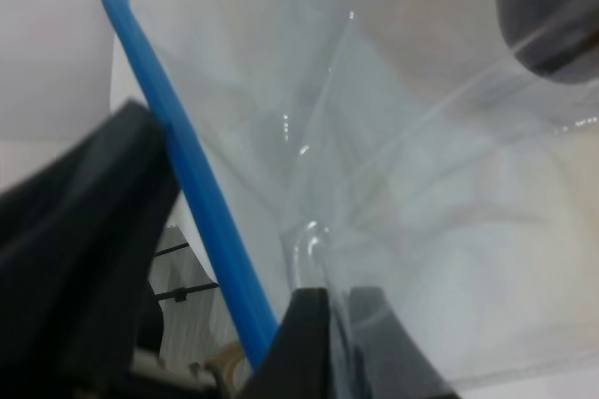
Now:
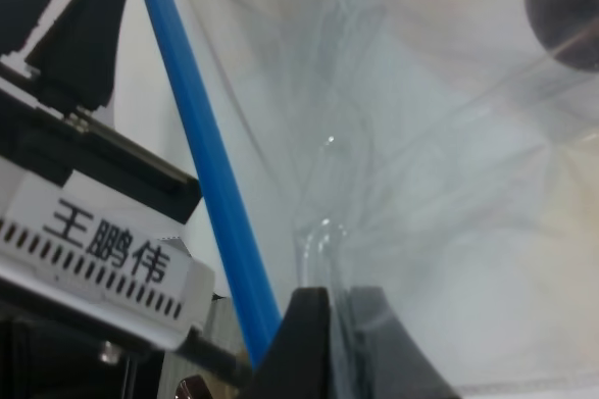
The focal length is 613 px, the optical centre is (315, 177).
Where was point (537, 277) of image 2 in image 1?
[534, 261]
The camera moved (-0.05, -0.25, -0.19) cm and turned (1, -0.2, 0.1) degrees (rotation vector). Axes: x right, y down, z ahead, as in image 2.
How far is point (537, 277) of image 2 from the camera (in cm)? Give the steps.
Same point in image 1: (534, 261)
Lens distortion: small
Corrected for the turn = (534, 261) rotated by (-1, 0.2, -0.1) degrees = (537, 272)
Disparity in y = 272 - 277 = -5 px, too small to triangulate
Estimated depth ≈ 27.1 cm
